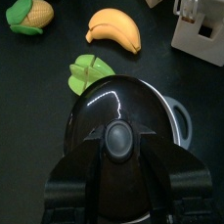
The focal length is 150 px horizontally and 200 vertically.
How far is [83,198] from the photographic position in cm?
7.1

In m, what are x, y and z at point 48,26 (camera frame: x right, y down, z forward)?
(-0.115, -0.115, 0.275)

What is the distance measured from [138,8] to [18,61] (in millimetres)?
217

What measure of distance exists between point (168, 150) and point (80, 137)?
0.266 feet

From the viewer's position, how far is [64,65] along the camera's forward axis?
249 millimetres

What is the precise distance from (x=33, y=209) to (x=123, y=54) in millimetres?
208

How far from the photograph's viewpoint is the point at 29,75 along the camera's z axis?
25.6 cm

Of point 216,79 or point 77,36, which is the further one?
point 77,36

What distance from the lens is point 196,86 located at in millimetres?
208

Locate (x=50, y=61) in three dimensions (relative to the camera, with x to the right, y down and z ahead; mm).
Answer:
(-103, -64, 256)

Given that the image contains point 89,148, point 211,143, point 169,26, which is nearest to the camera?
point 89,148

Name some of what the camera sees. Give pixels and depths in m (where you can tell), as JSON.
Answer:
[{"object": "corn cob", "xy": [30, 14], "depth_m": 0.246}, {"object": "green fruit", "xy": [87, 70], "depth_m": 0.202}, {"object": "banana", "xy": [115, 29], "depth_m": 0.224}, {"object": "pot lid", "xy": [117, 115]}]

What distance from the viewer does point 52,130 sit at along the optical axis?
0.226m

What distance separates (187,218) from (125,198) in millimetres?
72

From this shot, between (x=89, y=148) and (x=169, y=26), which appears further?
(x=169, y=26)

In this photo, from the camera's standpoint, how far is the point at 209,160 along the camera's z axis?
18.4cm

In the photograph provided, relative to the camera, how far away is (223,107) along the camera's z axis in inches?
7.73

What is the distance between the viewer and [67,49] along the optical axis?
25.7 cm
